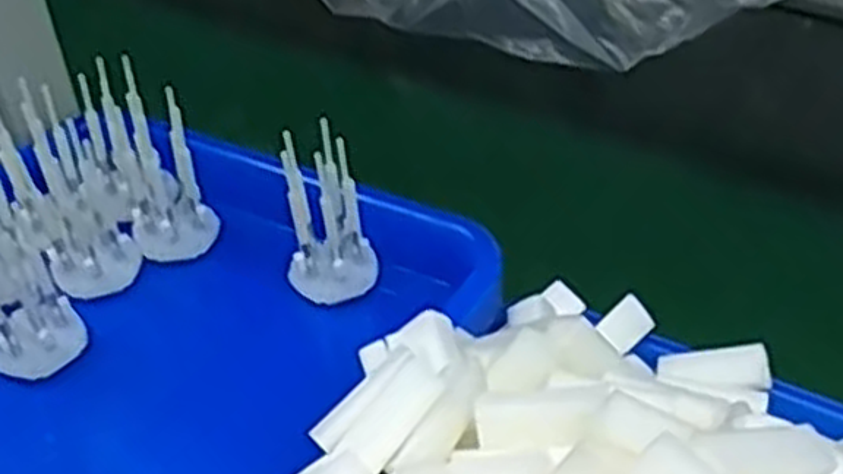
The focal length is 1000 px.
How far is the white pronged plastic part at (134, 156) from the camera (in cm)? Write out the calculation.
Edges: (99, 56), (171, 264)
Physical span ≈ 10.1 cm
Apparent span = √((171 − 99)² + (264 − 56)²) = 220 px
Depth = focal length × physical span ÷ apparent span = 1000 × 10.1 ÷ 220 = 45.9 cm
